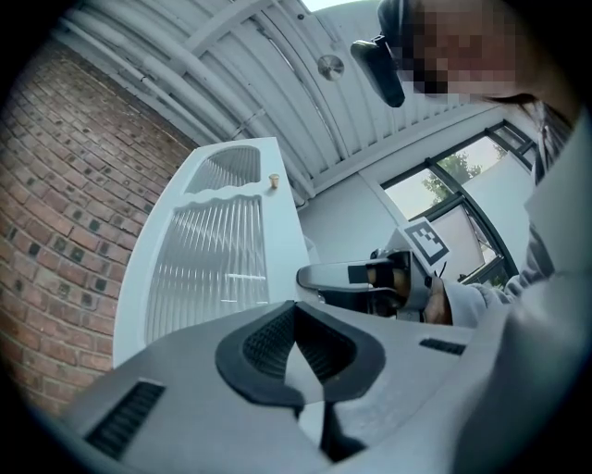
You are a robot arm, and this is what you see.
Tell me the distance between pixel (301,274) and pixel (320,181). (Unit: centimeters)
176.1 centimeters

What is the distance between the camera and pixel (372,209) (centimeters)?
132.3 centimeters

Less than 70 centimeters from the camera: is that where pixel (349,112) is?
nope

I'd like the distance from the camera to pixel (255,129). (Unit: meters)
0.865 meters

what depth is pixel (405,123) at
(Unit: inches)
48.7 inches

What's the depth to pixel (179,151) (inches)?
27.0 inches

